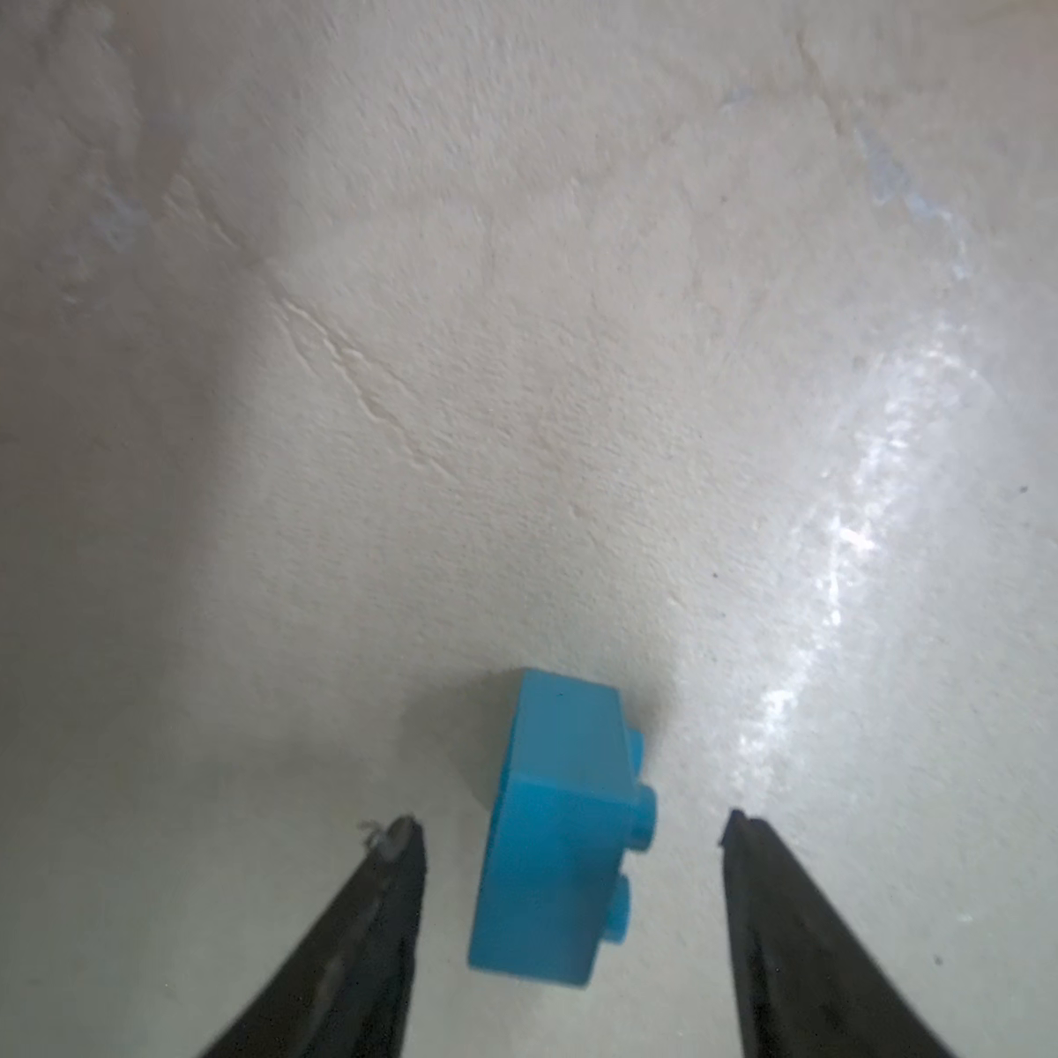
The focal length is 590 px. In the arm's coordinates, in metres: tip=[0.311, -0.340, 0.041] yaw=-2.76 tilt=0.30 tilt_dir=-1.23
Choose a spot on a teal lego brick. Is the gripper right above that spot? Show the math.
Teal lego brick: at (554, 844)
Going straight down, the gripper lands at: (586, 848)
Gap right in the image: about -0.005 m
Gap up in the image: about 0.012 m
Image right, in the arm's axes = (cos(yaw), sin(yaw)) = (cos(-2.76), sin(-2.76)) = (-0.928, -0.372)
Image up, in the arm's axes = (-sin(yaw), cos(yaw)) = (0.372, -0.928)
Move = gap right * image right + gap up * image up = -0.005 * (-0.928, -0.372) + 0.012 * (0.372, -0.928) = (0.009, -0.009) m
Goal = tip + move = (0.311, -0.340) + (0.009, -0.009) = (0.320, -0.349) m
Distance to move = sqrt(0.009^2 + (-0.009)^2) = 0.013 m
Lined up (within 0.02 m)? 0.013 < 0.02, so yes
